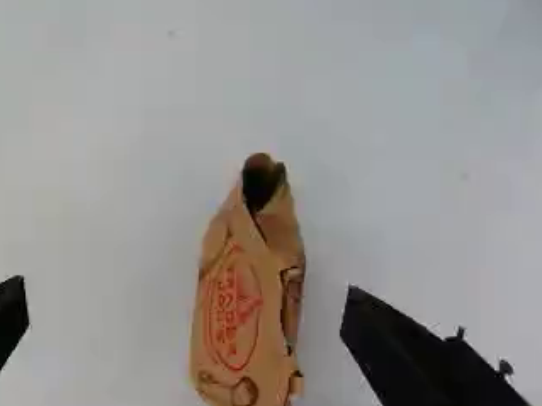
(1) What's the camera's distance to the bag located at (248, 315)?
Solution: 57.0 cm
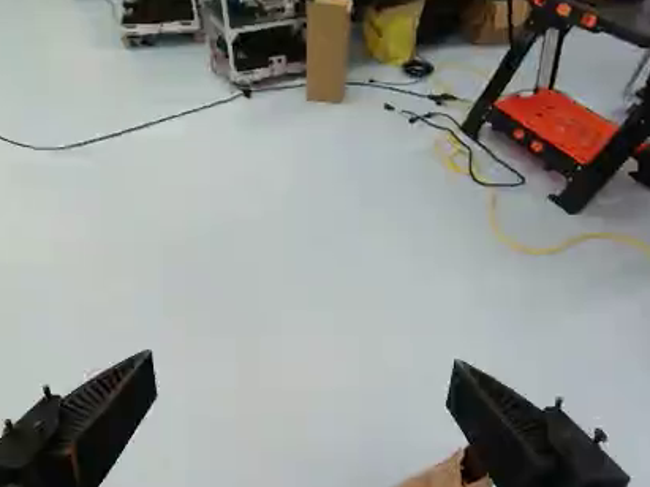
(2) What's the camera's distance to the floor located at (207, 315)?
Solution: 112.9 cm
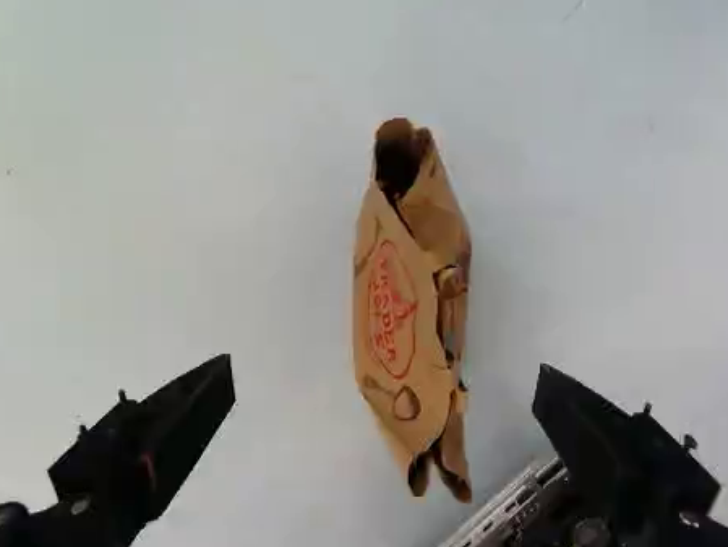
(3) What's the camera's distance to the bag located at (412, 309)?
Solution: 43.8 cm
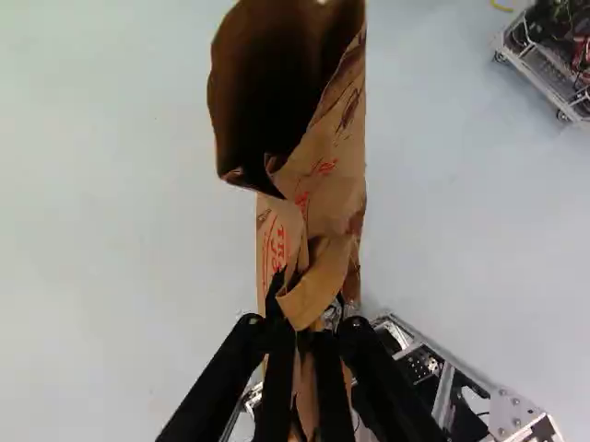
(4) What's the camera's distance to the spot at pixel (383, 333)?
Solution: 65.8 cm
